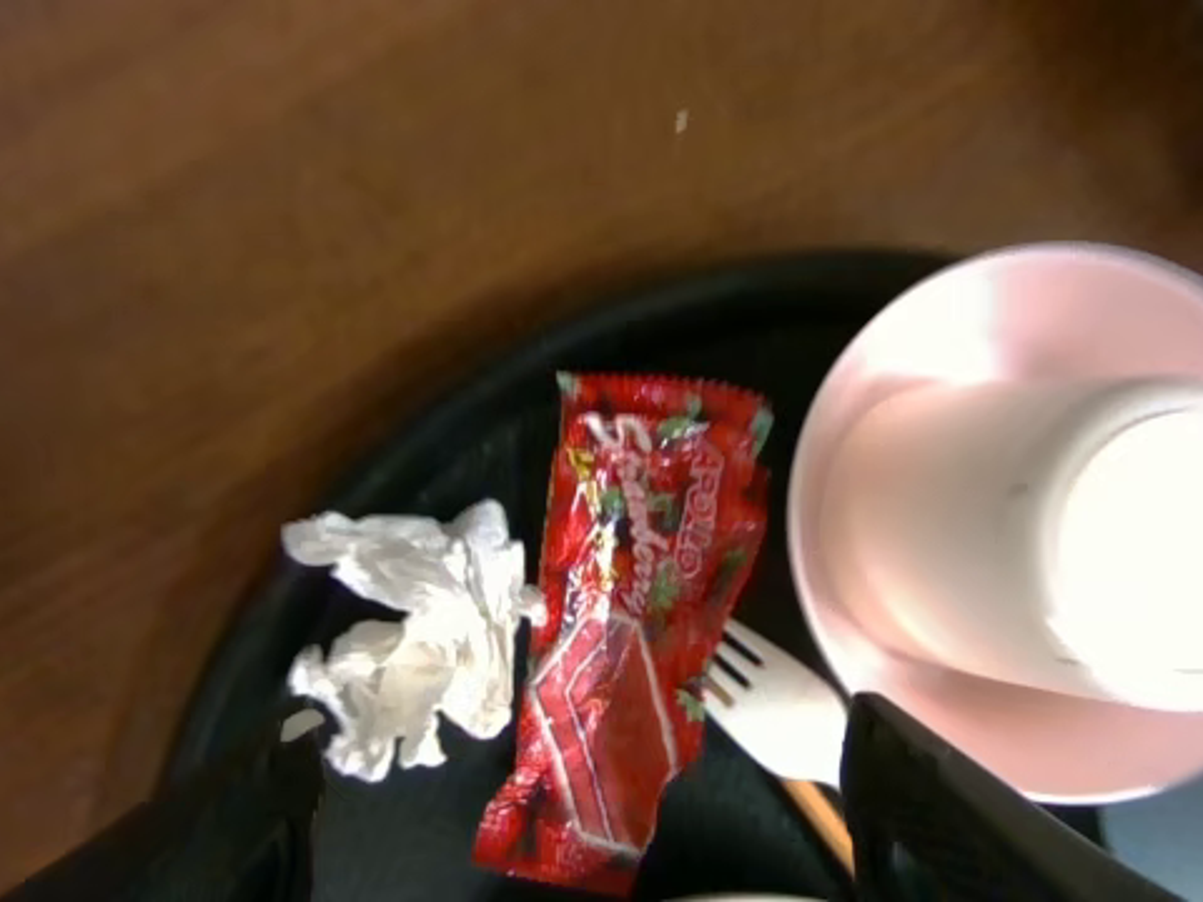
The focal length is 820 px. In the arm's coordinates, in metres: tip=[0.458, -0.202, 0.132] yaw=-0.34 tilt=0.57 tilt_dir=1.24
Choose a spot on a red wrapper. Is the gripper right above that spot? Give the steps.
Red wrapper: pixel (625, 625)
Going straight down, the gripper lands at: (586, 634)
Error right in the picture ≈ 0.011 m
Error up in the picture ≈ 0.003 m
Picture right, in the arm's axes = (cos(yaw), sin(yaw)) = (cos(-0.34), sin(-0.34)) = (0.943, -0.333)
Picture up, in the arm's axes = (-sin(yaw), cos(yaw)) = (0.333, 0.943)
Move = error right · picture right + error up · picture up = 0.011 · (0.943, -0.333) + 0.003 · (0.333, 0.943) = (0.011, -0.001) m
Goal = tip + move = (0.458, -0.202) + (0.011, -0.001) = (0.469, -0.203) m
Distance to move = √(0.011² + (-0.001)²) = 0.011 m
Lined up (within 0.02 m)? 0.011 < 0.02, so yes
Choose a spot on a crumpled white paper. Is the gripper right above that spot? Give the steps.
Crumpled white paper: pixel (407, 637)
Going straight down, the gripper lands at: (586, 634)
Error right in the picture ≈ -0.046 m
Error up in the picture ≈ 0.000 m
Picture right, in the arm's axes = (cos(yaw), sin(yaw)) = (cos(-0.34), sin(-0.34)) = (0.943, -0.333)
Picture up, in the arm's axes = (-sin(yaw), cos(yaw)) = (0.333, 0.943)
Move = error right · picture right + error up · picture up = -0.046 · (0.943, -0.333) + 0.000 · (0.333, 0.943) = (-0.043, 0.015) m
Goal = tip + move = (0.458, -0.202) + (-0.043, 0.015) = (0.415, -0.187) m
Distance to move = √((-0.043)² + 0.015²) = 0.046 m
Lined up (within 0.02 m)? 0.046 ≥ 0.02, so no
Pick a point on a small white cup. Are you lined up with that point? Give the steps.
Small white cup: pixel (1136, 542)
Going straight down, the gripper lands at: (586, 634)
Error right in the picture ≈ 0.102 m
Error up in the picture ≈ 0.024 m
Picture right, in the arm's axes = (cos(yaw), sin(yaw)) = (cos(-0.34), sin(-0.34)) = (0.943, -0.333)
Picture up, in the arm's axes = (-sin(yaw), cos(yaw)) = (0.333, 0.943)
Move = error right · picture right + error up · picture up = 0.102 · (0.943, -0.333) + 0.024 · (0.333, 0.943) = (0.104, -0.011) m
Goal = tip + move = (0.458, -0.202) + (0.104, -0.011) = (0.562, -0.213) m
Distance to move = √(0.104² + (-0.011)²) = 0.105 m
Lined up (within 0.02 m)? 0.105 ≥ 0.02, so no
